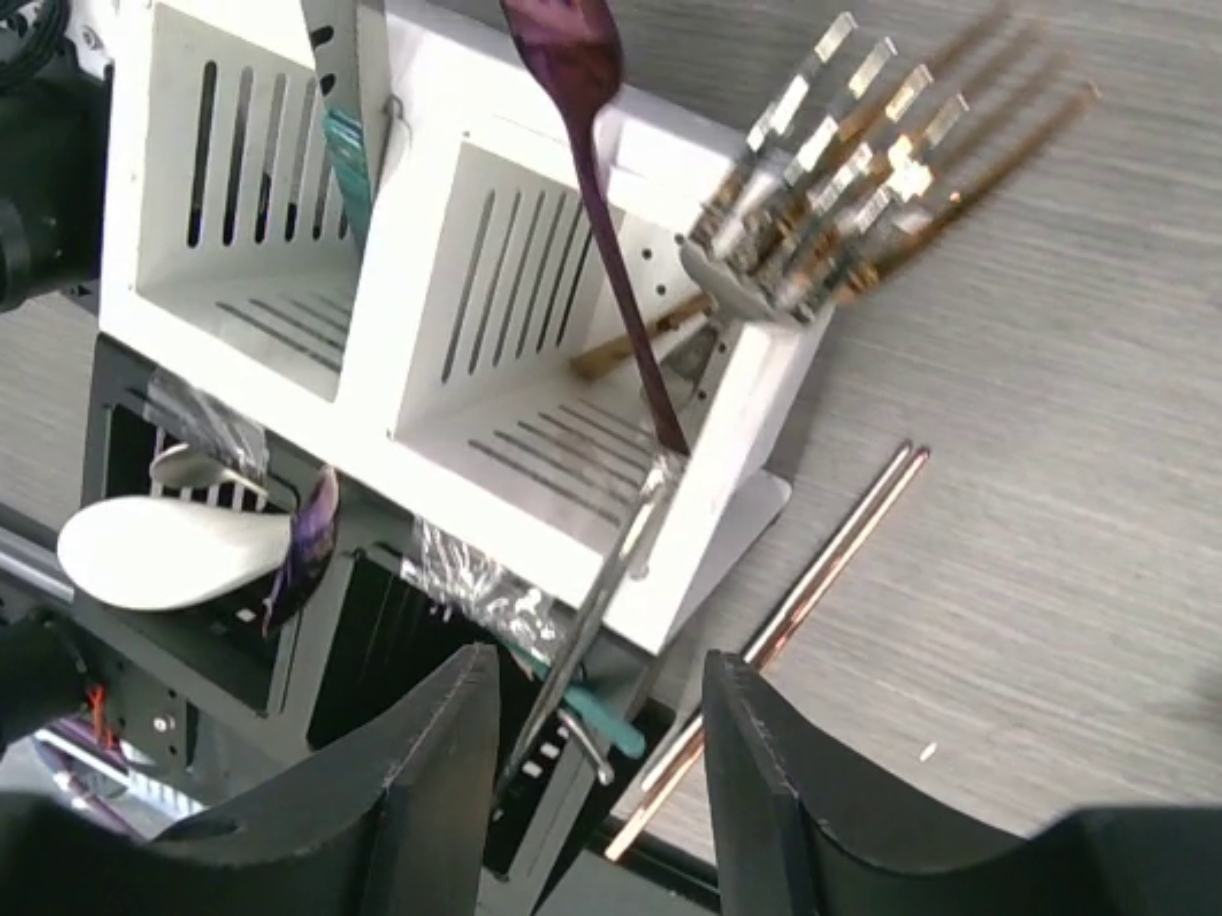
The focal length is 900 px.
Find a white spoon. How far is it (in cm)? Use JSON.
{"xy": [136, 551], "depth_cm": 28.5}
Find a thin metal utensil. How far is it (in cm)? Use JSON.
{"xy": [680, 753], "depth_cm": 37.9}
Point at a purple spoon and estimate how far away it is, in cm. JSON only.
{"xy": [567, 40], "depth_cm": 14.9}
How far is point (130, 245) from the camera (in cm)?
23.8
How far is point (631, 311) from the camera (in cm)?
21.8
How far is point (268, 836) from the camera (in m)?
0.069
